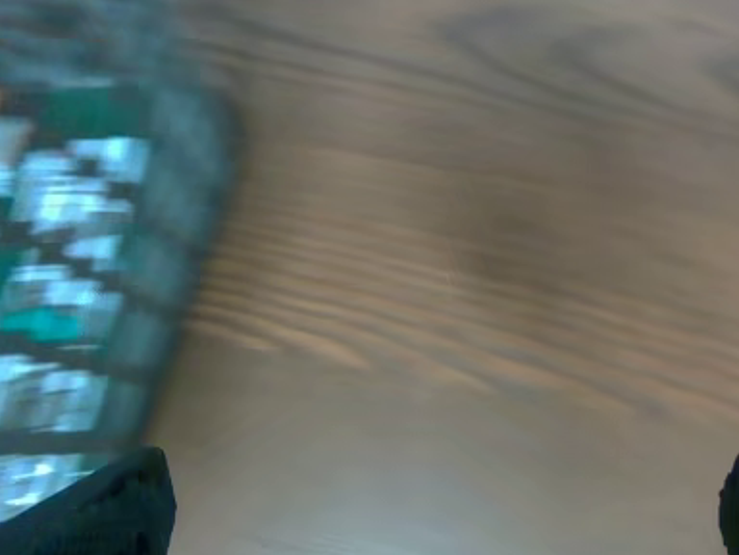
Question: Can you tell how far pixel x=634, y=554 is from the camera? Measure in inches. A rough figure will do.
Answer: around 13 inches

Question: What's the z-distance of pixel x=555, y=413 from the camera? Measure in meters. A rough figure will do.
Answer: around 0.37 meters

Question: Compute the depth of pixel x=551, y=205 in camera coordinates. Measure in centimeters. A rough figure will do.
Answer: around 40 centimeters

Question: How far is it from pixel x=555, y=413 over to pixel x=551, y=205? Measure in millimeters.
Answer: around 135 millimeters

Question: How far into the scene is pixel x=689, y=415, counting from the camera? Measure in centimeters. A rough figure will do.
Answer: around 35 centimeters

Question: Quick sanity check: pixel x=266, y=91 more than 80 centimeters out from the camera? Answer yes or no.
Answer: no

